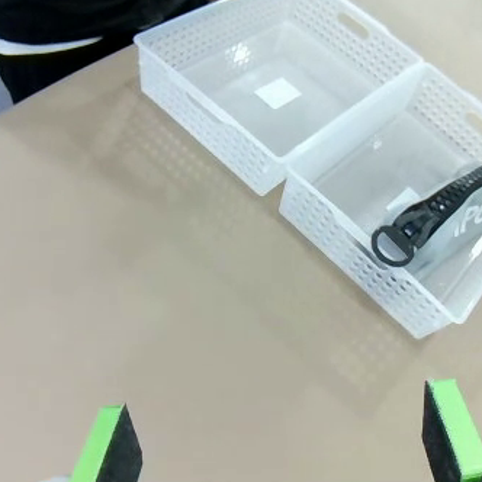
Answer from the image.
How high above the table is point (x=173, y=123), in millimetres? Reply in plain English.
It's 0 millimeters up.
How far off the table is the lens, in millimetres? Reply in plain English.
It's 430 millimeters up.
